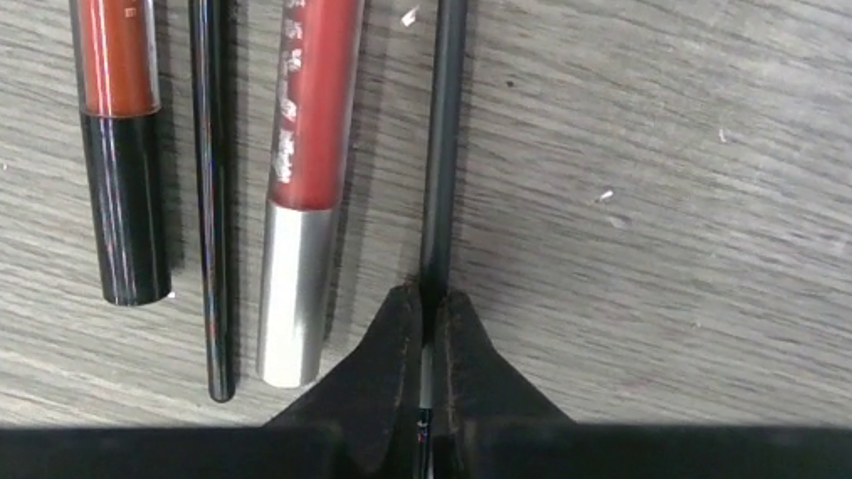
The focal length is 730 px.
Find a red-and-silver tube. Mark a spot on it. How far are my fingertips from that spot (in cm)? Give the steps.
Where the fingertips would meet: at (426, 307), depth ≈ 14.9 cm
Red-and-silver tube: at (289, 352), depth ≈ 15.0 cm
Forward = object depth - fingertip depth = 15.0 - 14.9 = 0.1 cm
Right of the fingertips ≈ -2.8 cm
Down from the fingertips ≈ 0.9 cm
Distance = √(forward² + right² + down²) = √(0.1² + (-2.8)² + 0.9²) = 2.9 cm
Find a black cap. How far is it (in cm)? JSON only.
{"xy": [121, 138], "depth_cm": 13.3}
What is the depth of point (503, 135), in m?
0.136
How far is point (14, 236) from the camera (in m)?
0.153
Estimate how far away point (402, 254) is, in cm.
14.7
